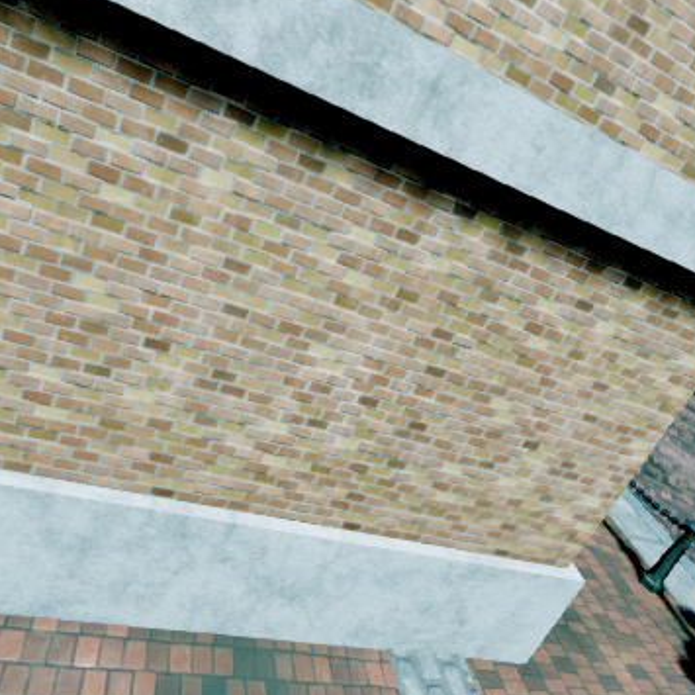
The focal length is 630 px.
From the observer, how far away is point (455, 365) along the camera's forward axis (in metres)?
3.48

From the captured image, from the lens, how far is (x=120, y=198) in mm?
2713

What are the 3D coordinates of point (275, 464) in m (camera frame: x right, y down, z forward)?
(-0.40, 0.66, 3.56)

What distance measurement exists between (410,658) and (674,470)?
7.87 metres

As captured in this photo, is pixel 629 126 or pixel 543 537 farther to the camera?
pixel 543 537

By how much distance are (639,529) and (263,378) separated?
6.22 metres

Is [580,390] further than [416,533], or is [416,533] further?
[416,533]

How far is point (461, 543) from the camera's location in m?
4.19

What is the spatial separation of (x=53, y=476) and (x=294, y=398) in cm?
129

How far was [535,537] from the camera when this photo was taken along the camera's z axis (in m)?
4.31

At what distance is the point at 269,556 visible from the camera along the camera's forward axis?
3.74m

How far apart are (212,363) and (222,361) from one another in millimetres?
49

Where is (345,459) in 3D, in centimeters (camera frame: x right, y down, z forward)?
(0, 64, 364)

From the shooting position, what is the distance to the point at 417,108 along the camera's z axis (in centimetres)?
267

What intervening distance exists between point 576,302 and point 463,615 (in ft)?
7.76

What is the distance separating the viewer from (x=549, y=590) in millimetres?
4455

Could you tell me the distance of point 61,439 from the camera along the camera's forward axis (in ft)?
10.5

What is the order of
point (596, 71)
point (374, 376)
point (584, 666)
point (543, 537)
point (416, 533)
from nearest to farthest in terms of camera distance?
point (596, 71) → point (374, 376) → point (416, 533) → point (543, 537) → point (584, 666)

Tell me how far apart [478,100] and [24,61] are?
1828 millimetres

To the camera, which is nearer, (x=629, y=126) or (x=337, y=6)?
(x=337, y=6)

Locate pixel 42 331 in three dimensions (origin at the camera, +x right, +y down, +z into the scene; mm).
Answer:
(-1388, -75, 2929)

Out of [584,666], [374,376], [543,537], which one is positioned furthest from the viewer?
[584,666]

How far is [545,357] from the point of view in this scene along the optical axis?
3.58m
